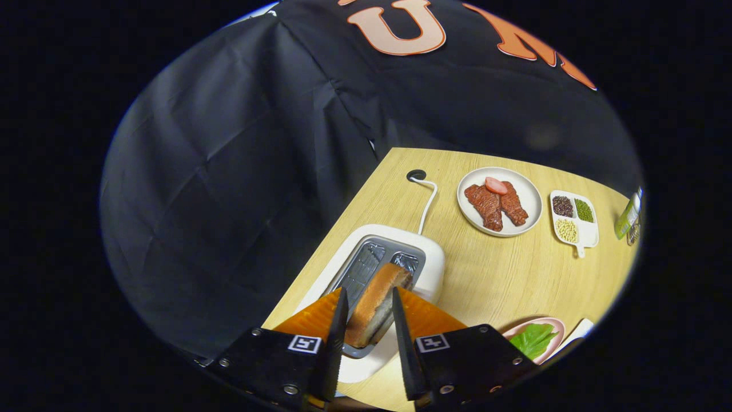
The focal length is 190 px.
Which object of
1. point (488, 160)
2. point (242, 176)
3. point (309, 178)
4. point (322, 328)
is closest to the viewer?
point (322, 328)

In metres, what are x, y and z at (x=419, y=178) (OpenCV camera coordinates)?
(0.127, -0.108, 0.492)

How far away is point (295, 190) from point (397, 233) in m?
0.623

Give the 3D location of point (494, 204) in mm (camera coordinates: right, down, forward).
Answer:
(249, -21, 328)

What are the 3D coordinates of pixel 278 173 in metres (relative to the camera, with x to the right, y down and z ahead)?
(-0.356, -0.176, 0.636)

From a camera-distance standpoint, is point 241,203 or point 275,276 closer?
point 241,203

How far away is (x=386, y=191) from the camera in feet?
1.662

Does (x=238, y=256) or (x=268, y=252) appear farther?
(x=268, y=252)

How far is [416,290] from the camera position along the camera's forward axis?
15.6 centimetres

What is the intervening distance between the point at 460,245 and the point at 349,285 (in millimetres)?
247

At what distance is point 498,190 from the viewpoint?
338 millimetres

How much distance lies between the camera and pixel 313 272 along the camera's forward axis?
0.408 metres

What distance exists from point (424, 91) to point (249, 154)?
2.155 feet

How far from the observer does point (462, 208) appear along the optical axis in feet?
1.167

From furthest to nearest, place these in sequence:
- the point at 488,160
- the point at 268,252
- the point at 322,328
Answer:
1. the point at 268,252
2. the point at 488,160
3. the point at 322,328

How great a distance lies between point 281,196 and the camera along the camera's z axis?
2.192ft

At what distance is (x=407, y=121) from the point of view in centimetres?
67.3

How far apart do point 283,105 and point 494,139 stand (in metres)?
0.796

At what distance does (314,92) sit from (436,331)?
88.2 cm

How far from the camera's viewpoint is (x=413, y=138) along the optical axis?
734mm

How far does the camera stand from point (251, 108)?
461mm

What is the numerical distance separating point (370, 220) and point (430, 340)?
1.321 feet

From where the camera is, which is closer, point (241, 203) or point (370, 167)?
point (241, 203)
